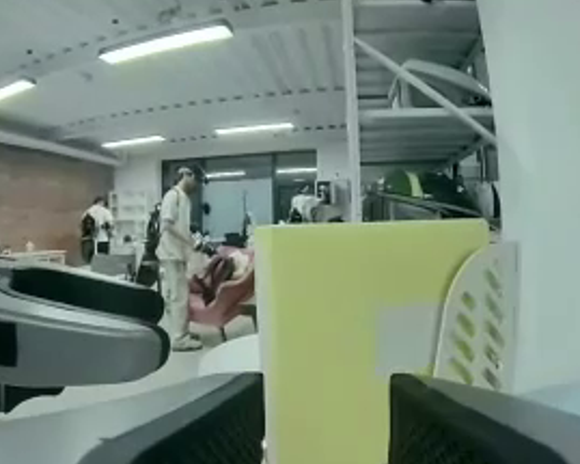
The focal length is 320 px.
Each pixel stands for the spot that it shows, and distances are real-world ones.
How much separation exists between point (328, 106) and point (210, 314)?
3.387 m

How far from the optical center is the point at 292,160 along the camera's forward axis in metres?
5.361

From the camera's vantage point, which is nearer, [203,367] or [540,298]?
[540,298]

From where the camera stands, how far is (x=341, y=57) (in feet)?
11.135

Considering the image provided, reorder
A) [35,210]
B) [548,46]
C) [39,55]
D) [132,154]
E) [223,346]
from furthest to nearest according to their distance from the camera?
[132,154], [35,210], [39,55], [223,346], [548,46]

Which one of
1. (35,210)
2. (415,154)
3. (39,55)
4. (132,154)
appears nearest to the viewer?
(415,154)

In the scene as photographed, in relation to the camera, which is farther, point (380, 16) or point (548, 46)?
point (380, 16)

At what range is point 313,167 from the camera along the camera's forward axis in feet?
17.547

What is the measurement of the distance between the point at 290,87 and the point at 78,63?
2643mm

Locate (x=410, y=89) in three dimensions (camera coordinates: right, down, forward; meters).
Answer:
(0.425, -0.509, 1.051)

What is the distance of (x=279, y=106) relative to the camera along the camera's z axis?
15.484ft

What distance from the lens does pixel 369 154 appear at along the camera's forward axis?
5.322 feet

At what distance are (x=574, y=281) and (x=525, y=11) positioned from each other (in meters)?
0.742

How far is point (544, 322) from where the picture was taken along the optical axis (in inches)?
26.59

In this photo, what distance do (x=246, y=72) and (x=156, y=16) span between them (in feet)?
4.686

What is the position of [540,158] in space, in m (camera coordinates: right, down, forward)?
(0.624, -0.181, 0.669)

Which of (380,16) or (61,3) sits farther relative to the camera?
(61,3)

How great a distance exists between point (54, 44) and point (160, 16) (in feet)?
4.359

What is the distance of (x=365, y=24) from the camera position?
44.54 inches

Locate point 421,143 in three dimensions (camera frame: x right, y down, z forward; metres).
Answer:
(0.595, -0.403, 1.377)

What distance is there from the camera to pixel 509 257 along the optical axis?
27.7cm

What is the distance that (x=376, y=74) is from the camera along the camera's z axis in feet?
5.191

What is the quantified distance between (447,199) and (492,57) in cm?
48.5
